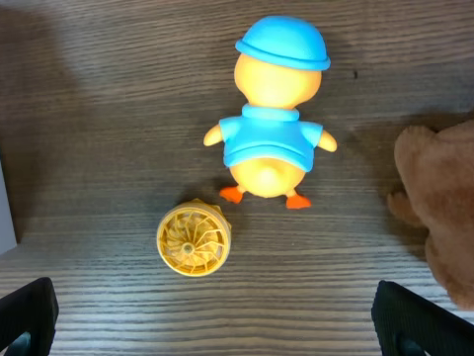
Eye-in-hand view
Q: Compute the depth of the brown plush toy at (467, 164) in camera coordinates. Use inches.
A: 5.9
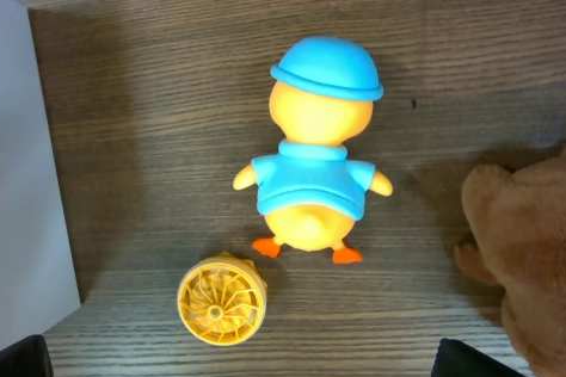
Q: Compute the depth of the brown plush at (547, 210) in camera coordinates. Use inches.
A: 6.0
